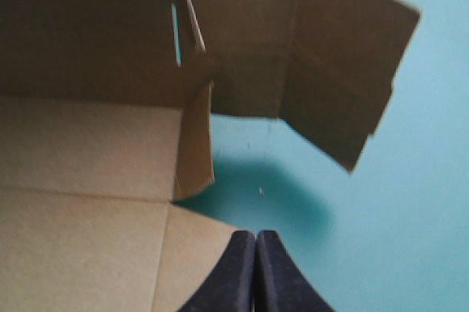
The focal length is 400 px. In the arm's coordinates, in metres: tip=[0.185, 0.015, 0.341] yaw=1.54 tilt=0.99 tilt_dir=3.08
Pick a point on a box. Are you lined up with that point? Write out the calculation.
Box: pixel (81, 170)
Where the gripper would land, going straight down: below the image
Error right in the image: about -0.164 m
Error up in the image: about 0.183 m
Image right, in the arm's axes = (cos(yaw), sin(yaw)) = (cos(1.54), sin(1.54)) = (0.031, 1.000)
Image up, in the arm's axes = (-sin(yaw), cos(yaw)) = (-1.000, 0.031)
Move = error right * image right + error up * image up = -0.164 * (0.031, 1.000) + 0.183 * (-1.000, 0.031) = (-0.188, -0.158) m
New position = tip + move = (0.185, 0.015) + (-0.188, -0.158) = (-0.003, -0.143) m
Distance to move = sqrt((-0.188)^2 + (-0.158)^2) = 0.246 m
Lined up (within 0.02 m)? 0.246 >= 0.02, so no
